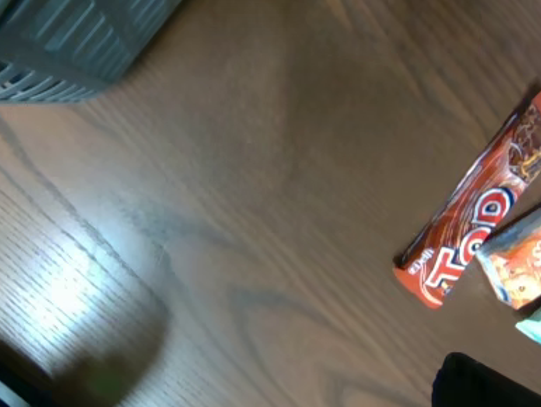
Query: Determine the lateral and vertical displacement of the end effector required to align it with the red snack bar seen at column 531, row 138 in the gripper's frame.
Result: Right 23.7 cm / down 2.3 cm
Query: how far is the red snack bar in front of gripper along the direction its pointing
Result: Approx. 25.5 cm
